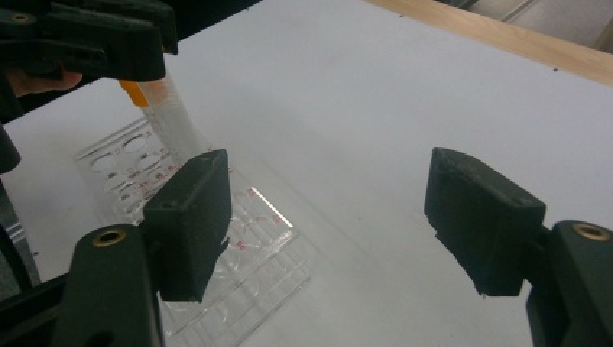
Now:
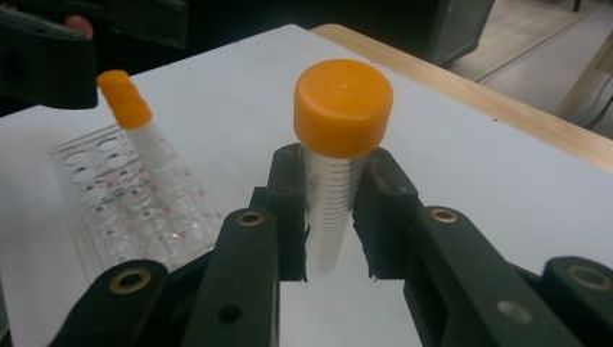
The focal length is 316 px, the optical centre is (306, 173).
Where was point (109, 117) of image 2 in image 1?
[128, 108]
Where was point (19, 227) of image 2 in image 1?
[55, 238]
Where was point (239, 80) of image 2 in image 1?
[257, 52]
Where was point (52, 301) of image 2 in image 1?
hidden
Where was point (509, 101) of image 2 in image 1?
[566, 46]
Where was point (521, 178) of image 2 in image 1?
[597, 136]
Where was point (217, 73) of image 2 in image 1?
[232, 46]
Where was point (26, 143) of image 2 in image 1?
[45, 146]
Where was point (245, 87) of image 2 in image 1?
[265, 59]
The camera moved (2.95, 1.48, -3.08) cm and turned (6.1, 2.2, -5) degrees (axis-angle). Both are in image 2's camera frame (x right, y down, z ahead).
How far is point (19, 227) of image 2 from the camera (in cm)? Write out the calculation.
Same point in image 1: (55, 238)
Lens distortion: small
Without the rotation = (55, 238) rotated by (-6.1, -2.2, 5) degrees = (21, 252)
Parallax in y = 252 - 227 = 25 px
Pixels from centre = 252 - 173 = 79 px
Depth = (focal length × move down - pixels from centre × move ahead) / parallax = (316 × 1.48 - 79 × (-3.08)) / 25 = (467.68 - (-243.32)) / 25 = 711 / 25 = 28.4 cm
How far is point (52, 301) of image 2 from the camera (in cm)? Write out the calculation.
Same point in image 1: hidden, so can't triangulate
Estimated depth ≈ 23.1 cm
